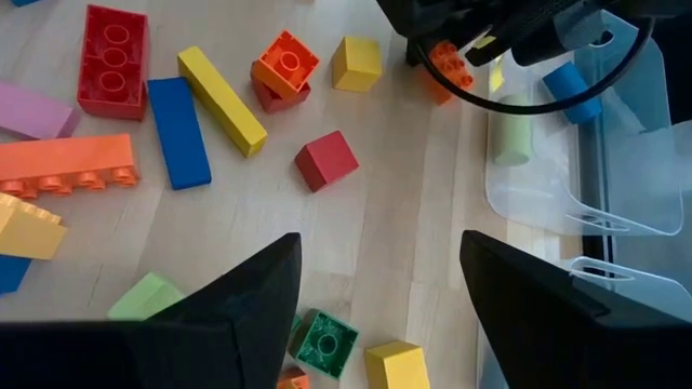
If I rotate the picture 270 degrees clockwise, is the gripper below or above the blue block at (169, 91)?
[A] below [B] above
B
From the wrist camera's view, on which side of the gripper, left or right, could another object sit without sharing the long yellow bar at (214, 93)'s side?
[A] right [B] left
A
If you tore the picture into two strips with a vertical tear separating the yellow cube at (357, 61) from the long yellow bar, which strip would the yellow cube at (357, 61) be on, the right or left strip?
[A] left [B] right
B
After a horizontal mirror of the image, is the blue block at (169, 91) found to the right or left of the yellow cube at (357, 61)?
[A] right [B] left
A
